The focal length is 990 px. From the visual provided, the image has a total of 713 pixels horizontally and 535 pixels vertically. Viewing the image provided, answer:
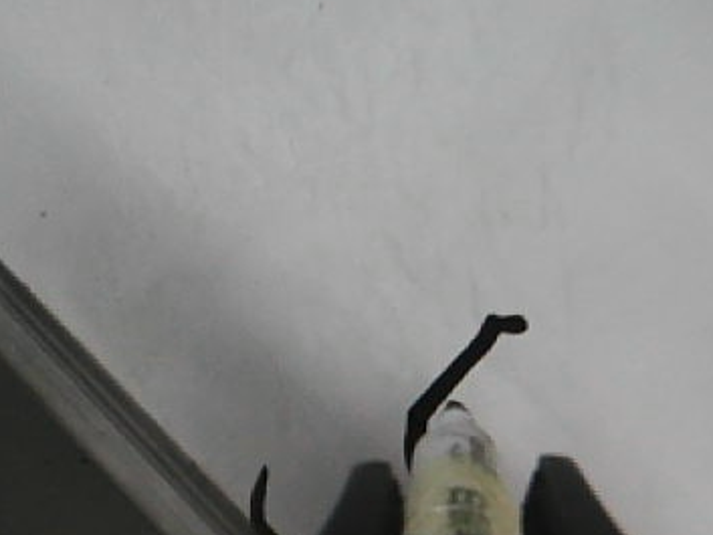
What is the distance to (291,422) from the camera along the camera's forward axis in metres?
0.237

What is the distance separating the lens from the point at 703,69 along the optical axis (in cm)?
18.4

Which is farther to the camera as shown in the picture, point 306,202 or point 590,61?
point 306,202

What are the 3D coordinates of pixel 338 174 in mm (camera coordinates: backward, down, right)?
(-225, -21, -4)

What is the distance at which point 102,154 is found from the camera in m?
0.255

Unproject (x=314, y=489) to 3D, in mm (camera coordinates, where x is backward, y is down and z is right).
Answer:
(-236, 52, -10)

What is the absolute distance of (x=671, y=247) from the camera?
190 mm

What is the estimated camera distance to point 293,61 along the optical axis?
22.7 centimetres

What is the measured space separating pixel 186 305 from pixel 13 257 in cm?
5.5

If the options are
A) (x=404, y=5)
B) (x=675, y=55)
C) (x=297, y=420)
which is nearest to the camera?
(x=675, y=55)

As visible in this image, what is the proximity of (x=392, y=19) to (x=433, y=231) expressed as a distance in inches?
1.83

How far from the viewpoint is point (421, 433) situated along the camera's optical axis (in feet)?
0.723

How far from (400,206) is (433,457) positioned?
3.60 inches

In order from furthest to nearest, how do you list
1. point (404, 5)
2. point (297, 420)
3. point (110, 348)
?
point (110, 348) > point (297, 420) > point (404, 5)

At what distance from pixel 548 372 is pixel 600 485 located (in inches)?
1.01

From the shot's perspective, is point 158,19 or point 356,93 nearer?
point 356,93

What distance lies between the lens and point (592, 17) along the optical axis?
19.3 cm

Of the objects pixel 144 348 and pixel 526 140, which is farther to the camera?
pixel 144 348

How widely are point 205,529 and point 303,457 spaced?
3.4 cm

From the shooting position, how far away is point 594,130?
0.641 feet

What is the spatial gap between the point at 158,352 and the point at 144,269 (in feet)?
0.068

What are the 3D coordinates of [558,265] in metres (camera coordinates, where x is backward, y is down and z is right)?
(-0.202, 0.000, 0.042)

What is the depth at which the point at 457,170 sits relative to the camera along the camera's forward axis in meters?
0.211
